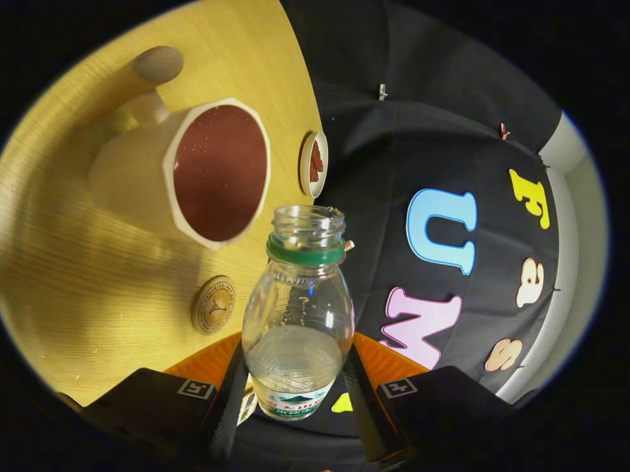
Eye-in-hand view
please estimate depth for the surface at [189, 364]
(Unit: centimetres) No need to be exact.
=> 8 cm, roughly.
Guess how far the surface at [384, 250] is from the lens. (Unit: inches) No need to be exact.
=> Roughly 27 in.
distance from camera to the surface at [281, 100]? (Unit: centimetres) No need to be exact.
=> The surface at [281, 100] sits about 34 cm away.
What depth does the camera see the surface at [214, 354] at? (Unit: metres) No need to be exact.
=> The surface at [214, 354] sits about 0.09 m away.
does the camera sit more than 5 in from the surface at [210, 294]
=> yes
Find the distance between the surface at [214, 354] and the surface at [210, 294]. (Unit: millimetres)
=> They're about 170 mm apart.
